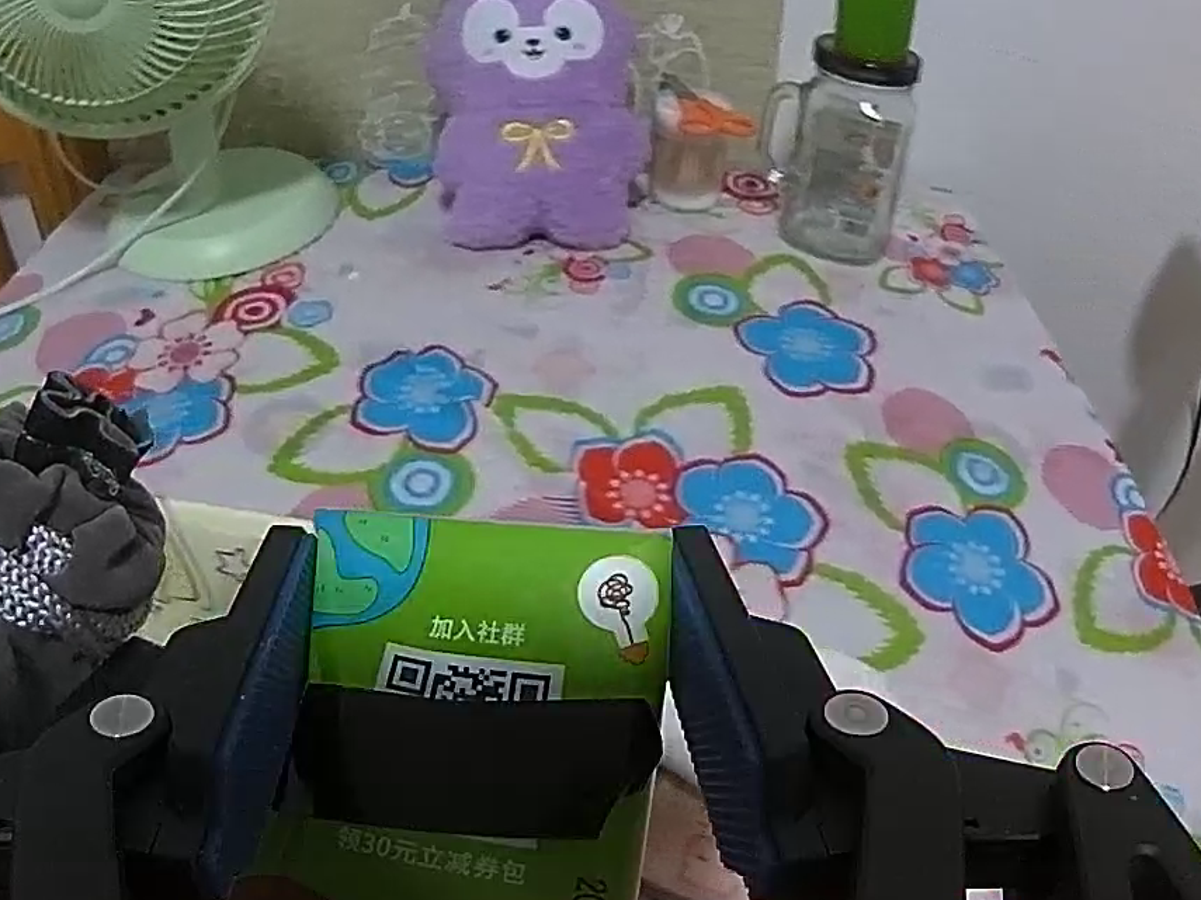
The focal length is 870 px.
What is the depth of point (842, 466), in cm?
39.6
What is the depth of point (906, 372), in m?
0.45
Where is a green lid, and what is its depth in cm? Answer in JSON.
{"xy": [875, 21], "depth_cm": 46.5}
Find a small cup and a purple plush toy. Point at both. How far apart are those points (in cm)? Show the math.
Small cup: pixel (690, 155), depth ≈ 58.3 cm
Purple plush toy: pixel (537, 98), depth ≈ 53.2 cm
Difference across the image ≈ 11.2 cm
Depth difference = 58.3 − 53.2 = 5.1 cm
Total distance = √(difference across the image² + depth difference²) = √(11.2² + 5.1²) = 12.3 cm
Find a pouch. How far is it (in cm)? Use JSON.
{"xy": [7, 574], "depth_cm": 10.1}
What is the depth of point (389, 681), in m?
0.10
